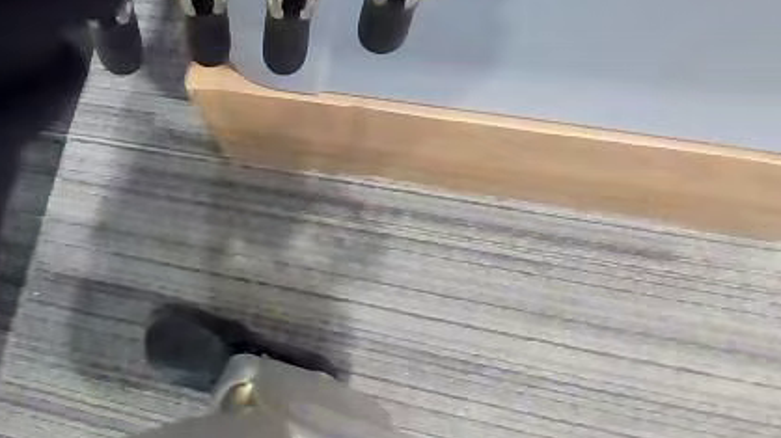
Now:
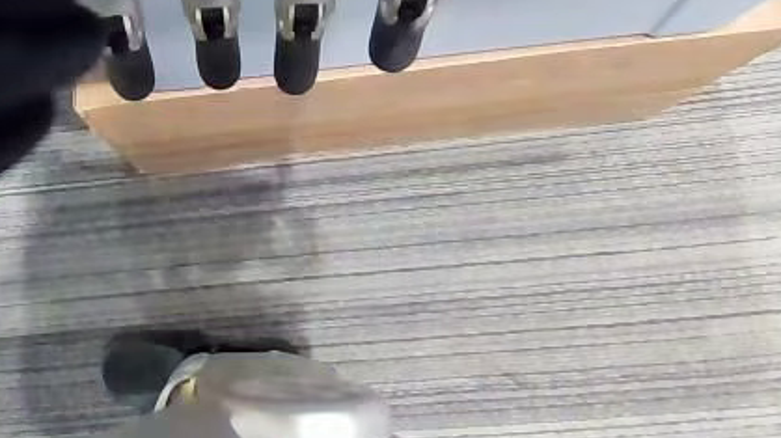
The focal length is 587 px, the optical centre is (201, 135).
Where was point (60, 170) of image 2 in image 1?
[149, 132]
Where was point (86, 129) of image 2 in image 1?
[187, 102]
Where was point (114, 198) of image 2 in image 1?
[194, 172]
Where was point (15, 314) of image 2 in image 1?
[79, 255]
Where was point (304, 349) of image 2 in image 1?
[343, 373]
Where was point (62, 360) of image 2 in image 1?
[110, 311]
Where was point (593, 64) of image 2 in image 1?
[741, 171]
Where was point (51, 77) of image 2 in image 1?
on the gripper
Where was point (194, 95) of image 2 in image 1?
[303, 101]
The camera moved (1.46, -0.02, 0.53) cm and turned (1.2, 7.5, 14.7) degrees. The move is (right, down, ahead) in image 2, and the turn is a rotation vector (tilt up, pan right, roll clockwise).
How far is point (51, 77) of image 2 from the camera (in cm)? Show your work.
Match in image 1: it moves with the camera, so can't triangulate
Depth ≈ 6.6 cm
